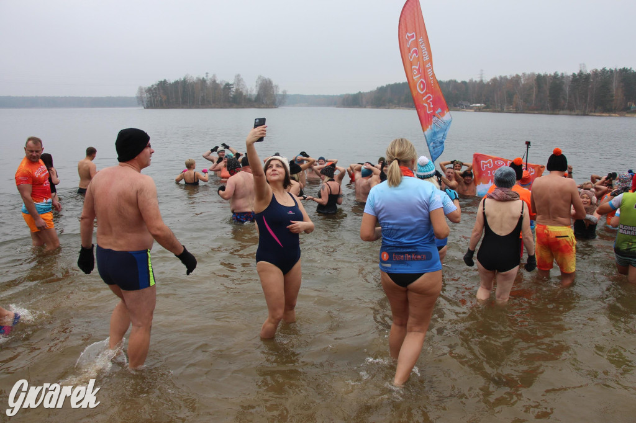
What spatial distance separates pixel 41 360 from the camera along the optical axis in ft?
12.2

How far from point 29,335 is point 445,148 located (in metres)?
29.4

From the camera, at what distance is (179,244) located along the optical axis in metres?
3.11

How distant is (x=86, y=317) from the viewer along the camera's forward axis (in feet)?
15.1

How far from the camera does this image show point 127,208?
2945mm

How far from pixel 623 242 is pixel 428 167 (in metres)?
3.25

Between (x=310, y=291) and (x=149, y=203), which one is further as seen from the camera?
(x=310, y=291)

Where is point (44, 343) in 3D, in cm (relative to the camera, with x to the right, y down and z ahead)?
(-279, 134, 402)

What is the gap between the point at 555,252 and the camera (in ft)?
17.6

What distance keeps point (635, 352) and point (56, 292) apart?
6864mm

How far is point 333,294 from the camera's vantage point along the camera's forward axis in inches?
215

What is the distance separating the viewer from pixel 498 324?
460cm

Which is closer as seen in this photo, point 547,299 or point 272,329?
point 272,329

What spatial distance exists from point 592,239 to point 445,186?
4.29 metres

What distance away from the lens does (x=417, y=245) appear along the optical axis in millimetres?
2963

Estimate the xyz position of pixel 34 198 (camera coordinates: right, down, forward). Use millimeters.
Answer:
(-4499, -202, 6270)

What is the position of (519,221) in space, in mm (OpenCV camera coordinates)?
(2226, 113, 4363)

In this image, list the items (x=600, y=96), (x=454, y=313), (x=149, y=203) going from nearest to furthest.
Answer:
(x=149, y=203) → (x=454, y=313) → (x=600, y=96)

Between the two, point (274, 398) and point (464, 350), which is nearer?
point (274, 398)

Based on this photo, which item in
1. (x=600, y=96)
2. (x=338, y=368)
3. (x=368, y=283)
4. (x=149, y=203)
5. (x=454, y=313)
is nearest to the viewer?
(x=149, y=203)

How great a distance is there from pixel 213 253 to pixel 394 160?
5011 mm

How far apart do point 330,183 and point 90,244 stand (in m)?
6.40

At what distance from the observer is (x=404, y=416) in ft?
10.2
